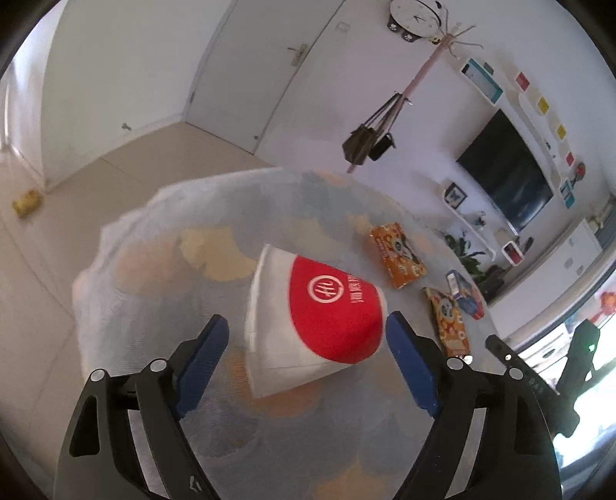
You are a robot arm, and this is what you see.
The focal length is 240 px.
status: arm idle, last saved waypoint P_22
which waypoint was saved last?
The last saved waypoint is P_22.
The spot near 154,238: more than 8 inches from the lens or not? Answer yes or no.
no
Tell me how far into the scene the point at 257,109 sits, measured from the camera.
around 61.9 inches
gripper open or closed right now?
The gripper is open.
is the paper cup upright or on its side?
on its side
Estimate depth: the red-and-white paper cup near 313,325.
around 4.6 inches
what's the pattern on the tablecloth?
It has pale orange-yellow blotches on a greyish background.
